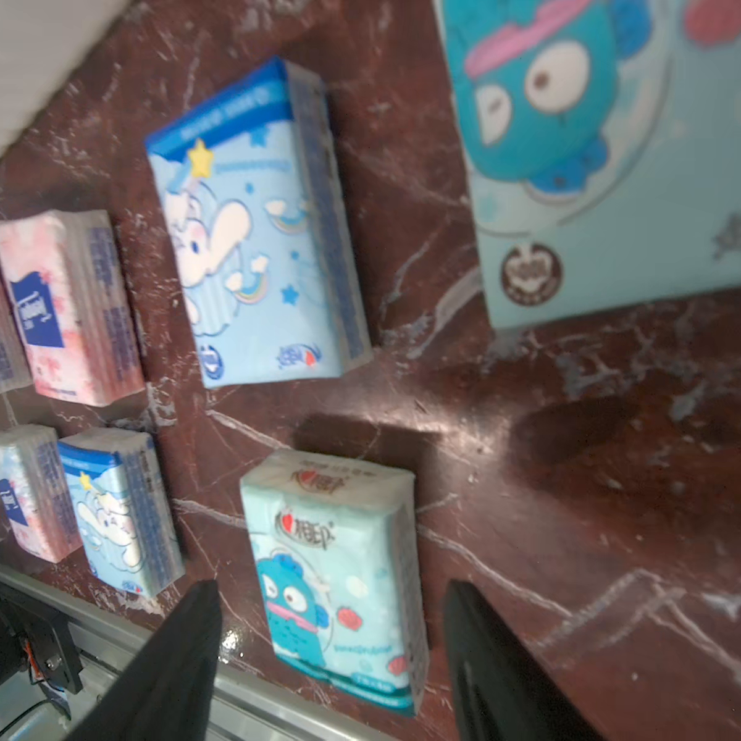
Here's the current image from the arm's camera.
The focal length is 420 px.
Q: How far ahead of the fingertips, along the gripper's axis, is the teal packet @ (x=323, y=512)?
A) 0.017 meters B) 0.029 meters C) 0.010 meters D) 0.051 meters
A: B
